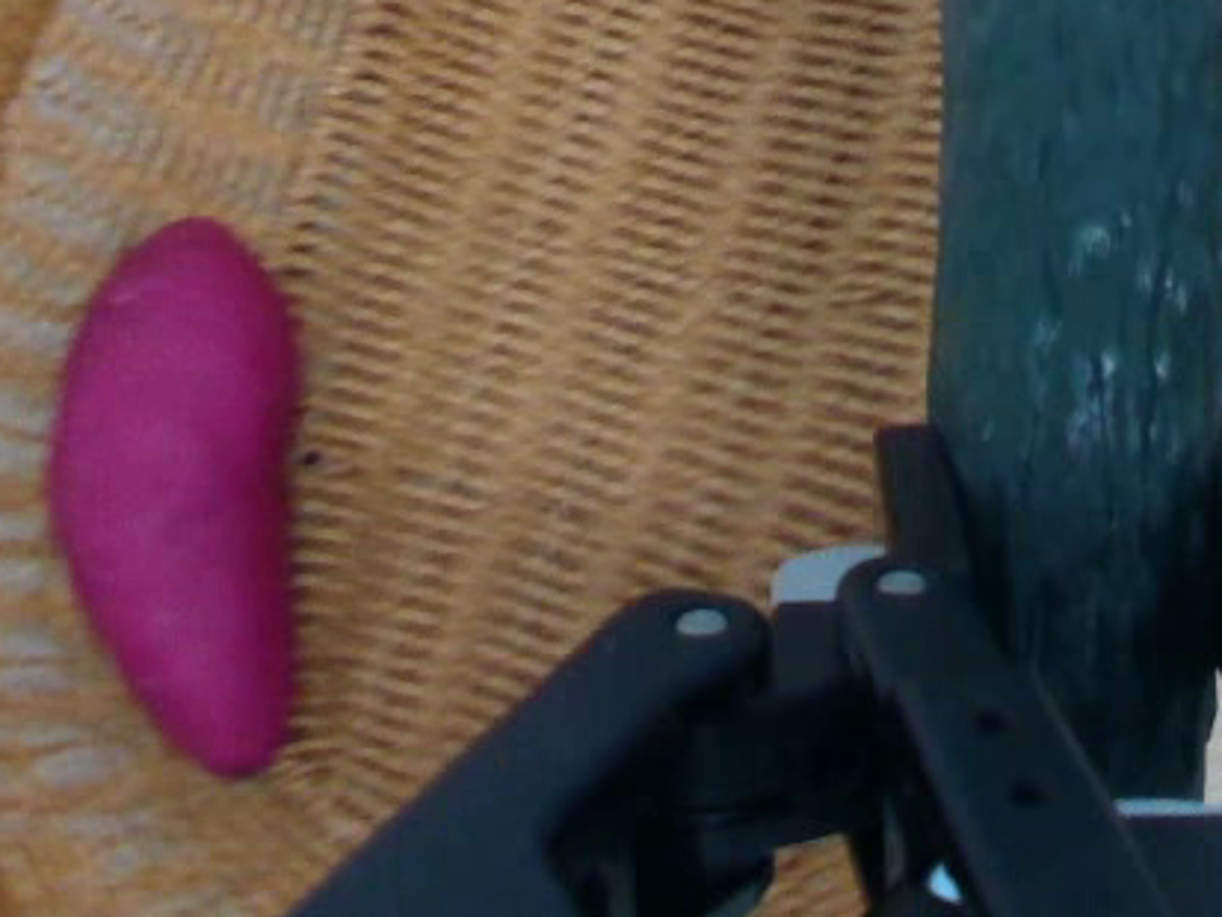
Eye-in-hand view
Question: To make the centring error on the magenta sweet potato worse, should the camera be rotated left or right?
Answer: right

Question: To slide the magenta sweet potato toward the centre of the photo, which side of it should you push on, right or left?
Answer: left

